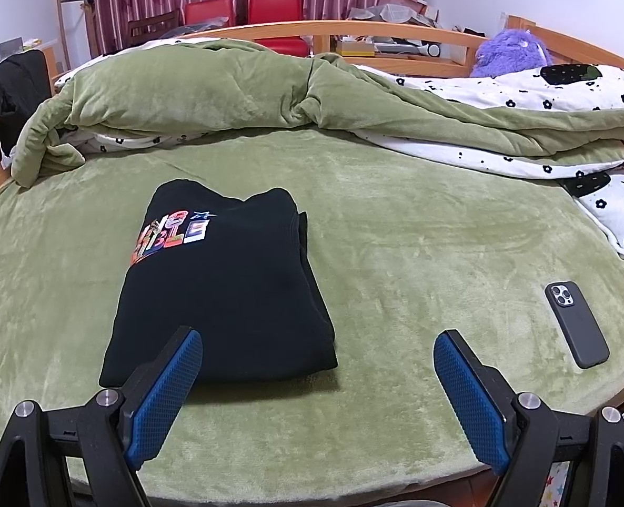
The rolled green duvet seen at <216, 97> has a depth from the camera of 71.0 cm.
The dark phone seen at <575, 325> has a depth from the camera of 34.7 cm.
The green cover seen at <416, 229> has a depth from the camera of 50.8 cm.
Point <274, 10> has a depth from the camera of 173.2 cm.
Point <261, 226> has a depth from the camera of 41.7 cm.
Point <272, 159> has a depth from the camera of 69.1 cm.
